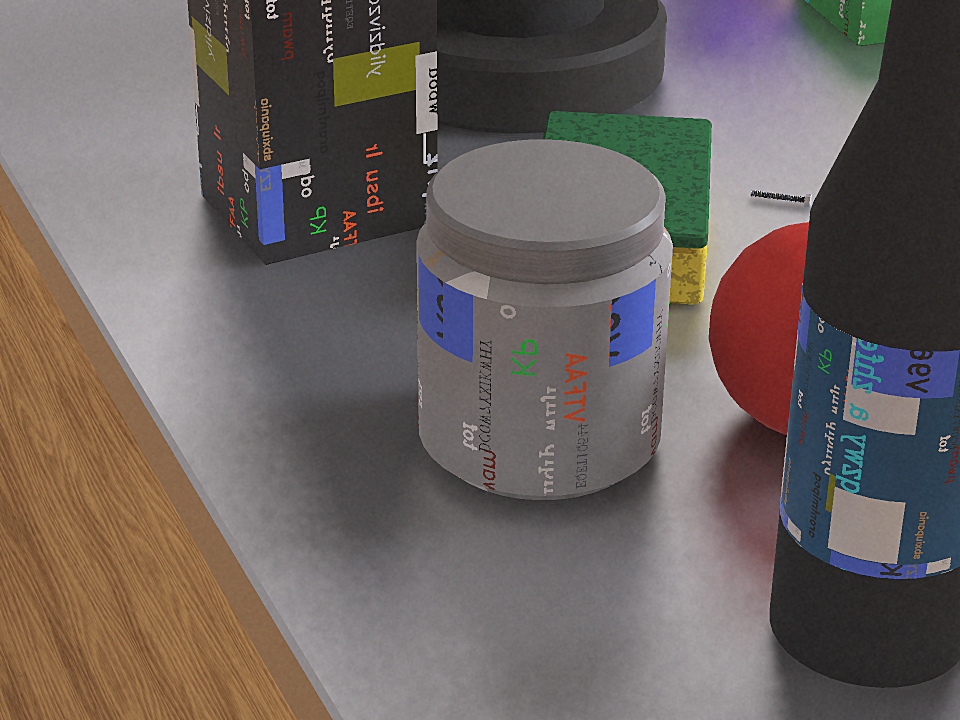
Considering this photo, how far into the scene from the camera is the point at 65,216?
2.789 feet

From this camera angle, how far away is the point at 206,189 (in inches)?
33.78

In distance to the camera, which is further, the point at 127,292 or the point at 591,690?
the point at 127,292

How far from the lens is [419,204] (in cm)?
83.6

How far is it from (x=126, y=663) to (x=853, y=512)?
3.477 ft

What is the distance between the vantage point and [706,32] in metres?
1.024

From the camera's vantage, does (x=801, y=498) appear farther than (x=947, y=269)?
Yes

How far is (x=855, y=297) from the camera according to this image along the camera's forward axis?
540 millimetres

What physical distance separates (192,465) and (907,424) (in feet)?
0.843

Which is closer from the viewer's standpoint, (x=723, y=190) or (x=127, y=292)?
(x=127, y=292)

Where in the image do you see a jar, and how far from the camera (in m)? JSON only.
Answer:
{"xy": [542, 318], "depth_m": 0.636}

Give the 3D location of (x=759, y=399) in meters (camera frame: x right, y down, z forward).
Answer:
(0.094, 0.013, 0.686)

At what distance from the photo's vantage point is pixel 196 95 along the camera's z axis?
84.0 cm

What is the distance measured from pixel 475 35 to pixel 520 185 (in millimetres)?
283

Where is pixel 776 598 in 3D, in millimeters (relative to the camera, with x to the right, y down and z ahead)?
(89, 71, 615)

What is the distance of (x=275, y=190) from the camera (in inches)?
31.51

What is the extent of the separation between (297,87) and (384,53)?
1.48 inches

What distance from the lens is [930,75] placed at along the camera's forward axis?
20.31 inches
